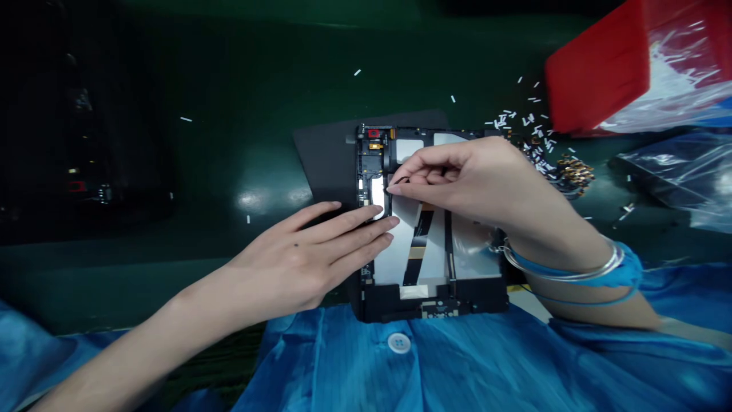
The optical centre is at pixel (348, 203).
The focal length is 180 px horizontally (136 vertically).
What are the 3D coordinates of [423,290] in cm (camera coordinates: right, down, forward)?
(7.1, 10.9, 16.8)

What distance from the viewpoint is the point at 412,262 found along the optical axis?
0.553 ft

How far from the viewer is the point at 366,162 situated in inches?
6.51

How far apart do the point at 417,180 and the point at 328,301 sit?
0.18 meters

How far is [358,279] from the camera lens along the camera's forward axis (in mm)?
163

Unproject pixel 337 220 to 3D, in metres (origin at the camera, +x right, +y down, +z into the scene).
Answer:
(-0.008, 0.015, 0.121)

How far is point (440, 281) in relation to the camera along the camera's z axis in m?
0.17

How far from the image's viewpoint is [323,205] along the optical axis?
0.431 ft

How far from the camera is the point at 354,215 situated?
0.13 m

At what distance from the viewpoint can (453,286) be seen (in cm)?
16.9

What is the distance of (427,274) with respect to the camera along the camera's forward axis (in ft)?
0.58

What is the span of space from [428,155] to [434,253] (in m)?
0.13

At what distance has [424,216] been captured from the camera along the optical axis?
0.17m

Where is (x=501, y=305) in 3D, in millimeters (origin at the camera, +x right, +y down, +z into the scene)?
(152, 133, 176)

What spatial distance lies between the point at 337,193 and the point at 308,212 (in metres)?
0.05
